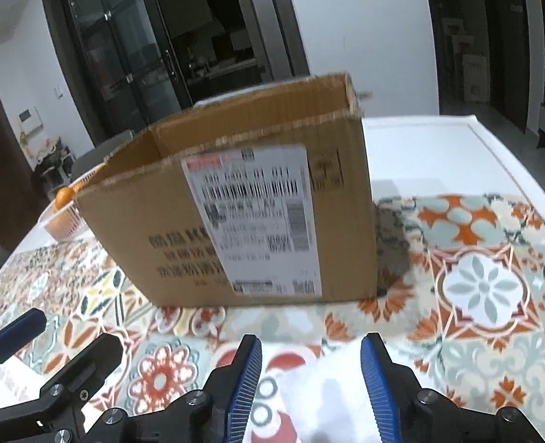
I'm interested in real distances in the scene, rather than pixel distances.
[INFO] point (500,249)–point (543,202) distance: 12 cm
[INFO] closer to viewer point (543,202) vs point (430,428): Point (430,428)
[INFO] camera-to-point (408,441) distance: 5 cm
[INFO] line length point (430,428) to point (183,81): 180 cm
